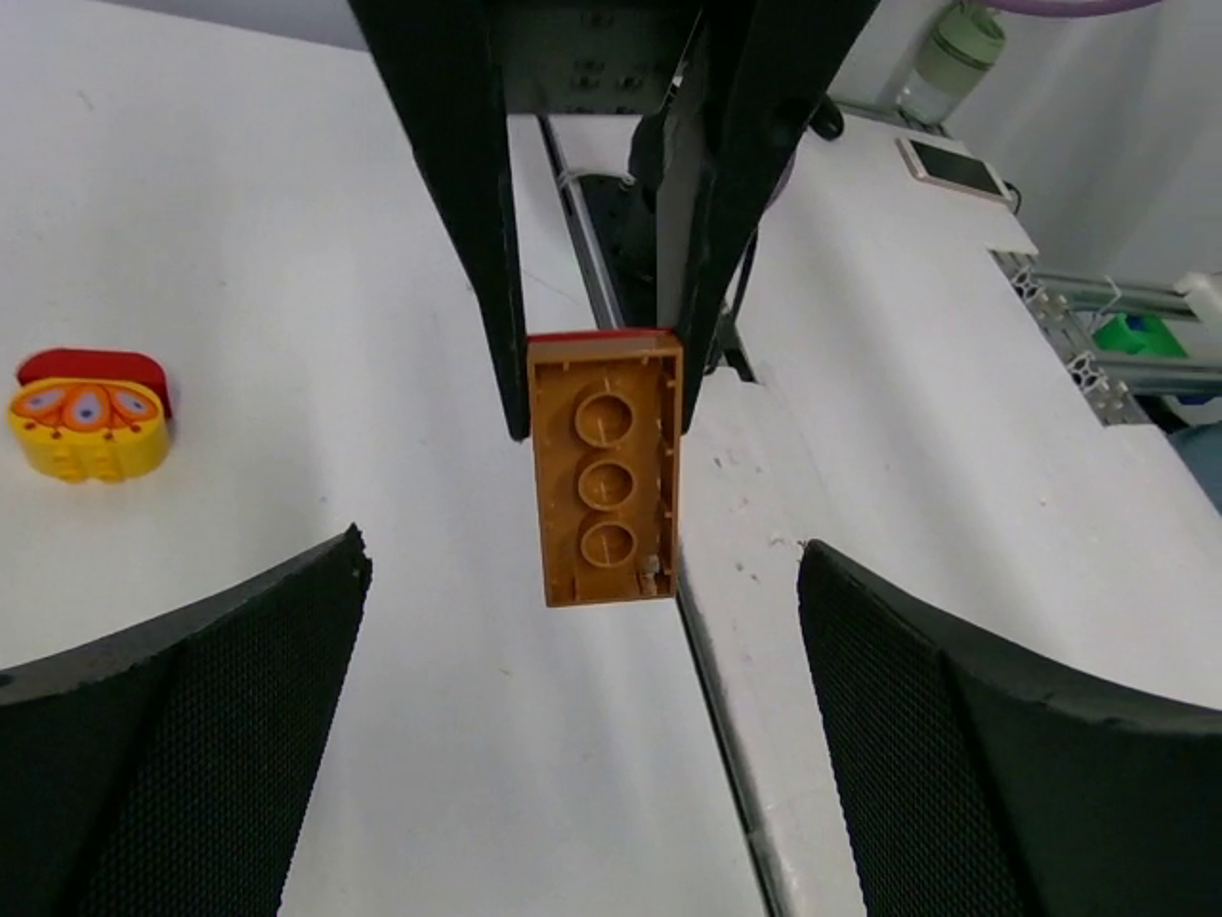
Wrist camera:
### How wide is the lego near <604, 386> from the gripper's point of view? In inches, please.
1.2 in.

